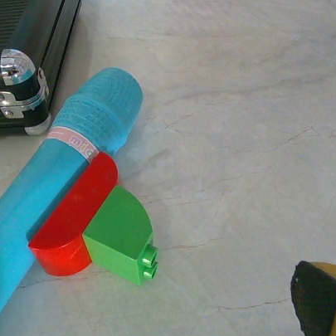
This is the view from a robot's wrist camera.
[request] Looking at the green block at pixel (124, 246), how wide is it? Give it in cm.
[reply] The real-world width of the green block at pixel (124, 246) is close to 3.4 centimetres.
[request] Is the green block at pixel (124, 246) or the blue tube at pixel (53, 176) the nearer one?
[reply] The green block at pixel (124, 246) and the blue tube at pixel (53, 176) differ in depth, and the closer of them is the green block.
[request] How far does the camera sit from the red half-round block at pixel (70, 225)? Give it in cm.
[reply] The distance from the camera to the red half-round block at pixel (70, 225) is 15.3 centimetres.
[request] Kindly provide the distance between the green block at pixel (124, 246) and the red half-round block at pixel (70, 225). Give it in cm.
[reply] The straight-line distance between the green block at pixel (124, 246) and the red half-round block at pixel (70, 225) is 2.8 centimetres.
